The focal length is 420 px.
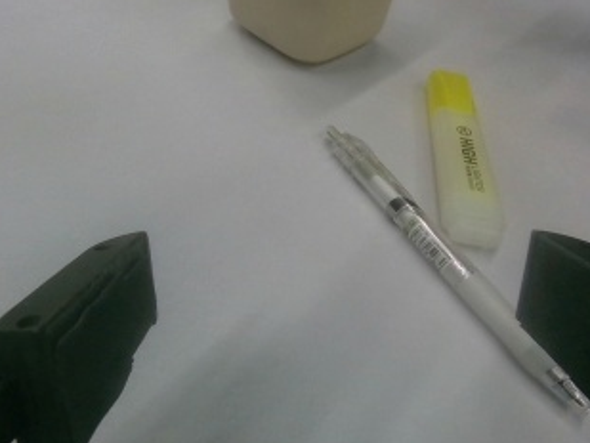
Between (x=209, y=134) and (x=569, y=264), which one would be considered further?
(x=209, y=134)

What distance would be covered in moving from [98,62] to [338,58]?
0.139 meters

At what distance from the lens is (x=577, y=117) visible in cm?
25.3

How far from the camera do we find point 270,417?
12.4cm

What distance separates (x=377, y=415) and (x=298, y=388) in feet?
0.084

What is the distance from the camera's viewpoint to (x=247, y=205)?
6.89 inches

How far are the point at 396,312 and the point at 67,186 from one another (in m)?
0.140

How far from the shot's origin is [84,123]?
19.3 centimetres

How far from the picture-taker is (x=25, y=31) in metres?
0.231

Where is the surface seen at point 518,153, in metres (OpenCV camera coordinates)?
(0.121, -0.037, 0.222)

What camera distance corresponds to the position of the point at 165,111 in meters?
0.205

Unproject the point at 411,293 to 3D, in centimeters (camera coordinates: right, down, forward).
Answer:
(4.5, 2.7, 15.8)

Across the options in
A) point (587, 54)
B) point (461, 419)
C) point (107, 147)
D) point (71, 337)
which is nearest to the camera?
point (71, 337)

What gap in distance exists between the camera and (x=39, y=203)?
0.162 meters

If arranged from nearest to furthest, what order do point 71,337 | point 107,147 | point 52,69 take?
point 71,337, point 107,147, point 52,69

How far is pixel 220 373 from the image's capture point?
0.428 feet

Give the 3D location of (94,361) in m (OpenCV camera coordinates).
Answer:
(-0.033, 0.023, 0.068)

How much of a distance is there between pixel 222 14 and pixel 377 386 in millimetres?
246

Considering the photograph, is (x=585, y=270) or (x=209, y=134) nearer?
(x=585, y=270)

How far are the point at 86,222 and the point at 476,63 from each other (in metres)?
0.258

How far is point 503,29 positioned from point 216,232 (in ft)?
0.946

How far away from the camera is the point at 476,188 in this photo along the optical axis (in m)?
0.177

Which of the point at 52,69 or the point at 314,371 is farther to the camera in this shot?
the point at 52,69
